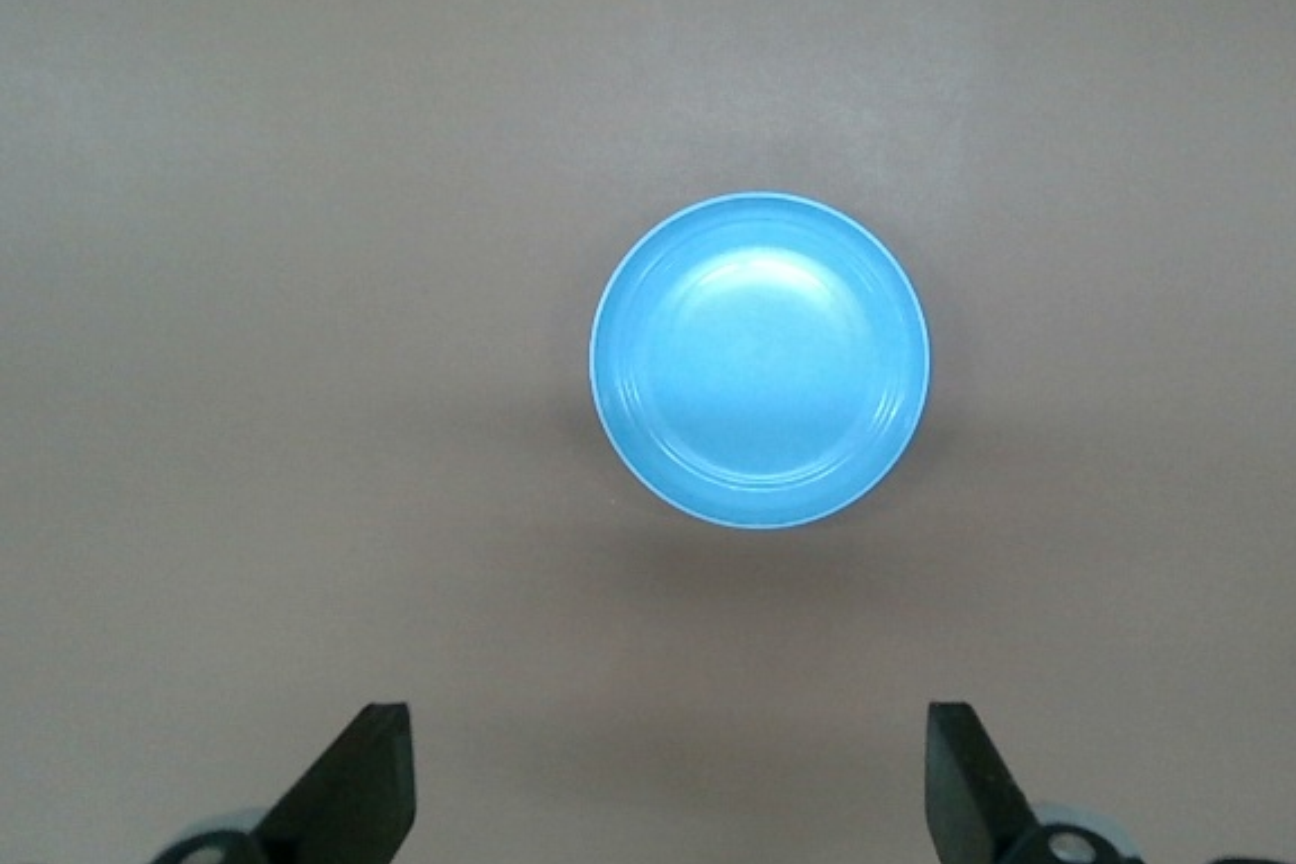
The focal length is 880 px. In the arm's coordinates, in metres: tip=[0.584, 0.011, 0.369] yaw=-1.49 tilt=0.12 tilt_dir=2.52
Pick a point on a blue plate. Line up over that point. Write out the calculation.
Blue plate: at (757, 343)
Where the gripper would land: (759, 383)
Error right in the picture ~ -0.001 m
Error up in the picture ~ 0.024 m
Picture right, in the arm's axes = (cos(yaw), sin(yaw)) = (cos(-1.49), sin(-1.49)) = (0.081, -0.997)
Picture up, in the arm's axes = (-sin(yaw), cos(yaw)) = (0.997, 0.081)
Move = error right * picture right + error up * picture up = -0.001 * (0.081, -0.997) + 0.024 * (0.997, 0.081) = (0.024, 0.003) m
Goal = tip + move = (0.584, 0.011) + (0.024, 0.003) = (0.608, 0.014) m
Length of the move = sqrt(0.024**2 + 0.003**2) = 0.024 m
Lined up before the move (within 0.02 m)? 0.024 >= 0.02, so no
